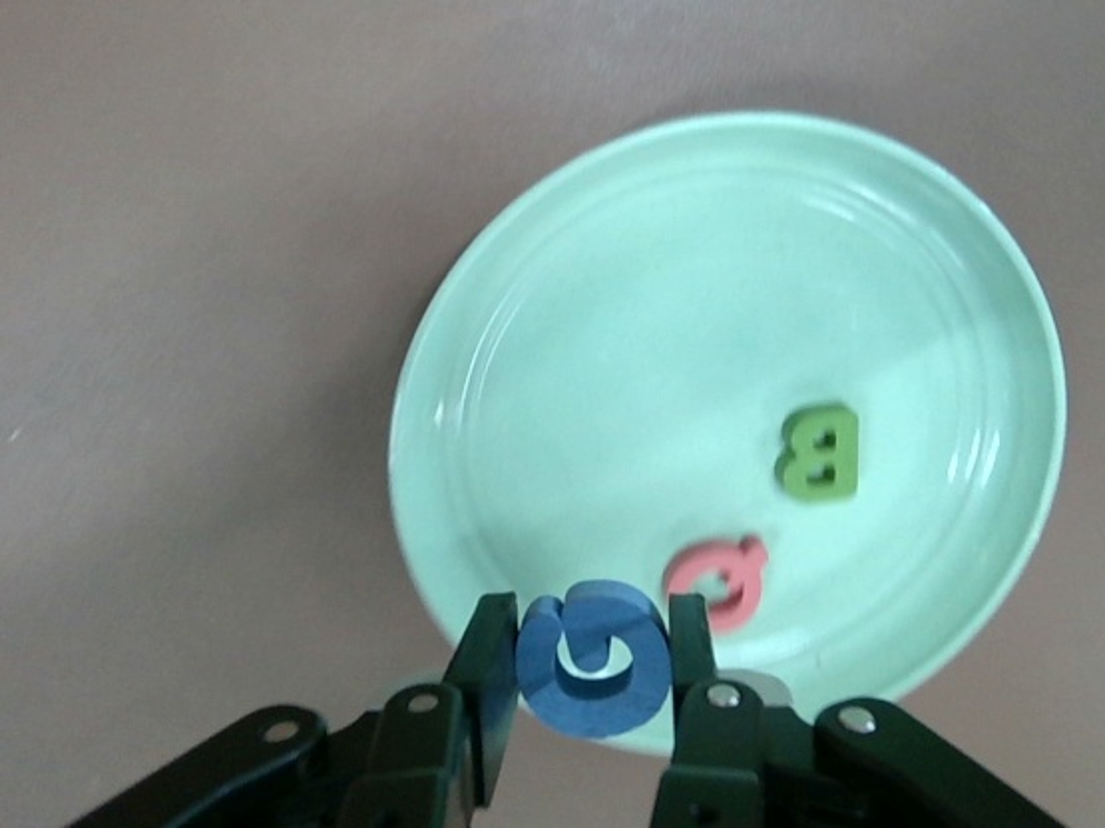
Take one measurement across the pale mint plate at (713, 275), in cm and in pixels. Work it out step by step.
Physical size ≈ 19.2 cm
Opposite edges: (419, 331), (1057, 471)
Apparent size = √((1057 − 419)² + (471 − 331)²) = 653 px
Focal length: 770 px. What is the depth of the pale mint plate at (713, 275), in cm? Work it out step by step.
Distance = focal length × physical size / apparent size = 770 × 19.2 / 653 = 22.6 cm
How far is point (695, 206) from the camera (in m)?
0.221
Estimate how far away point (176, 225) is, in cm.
21.3
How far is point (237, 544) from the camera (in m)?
0.241
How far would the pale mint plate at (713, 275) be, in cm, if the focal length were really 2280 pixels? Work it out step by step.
Distance = focal length × physical size / apparent size = 2280 × 19.2 / 653 = 67.0 cm
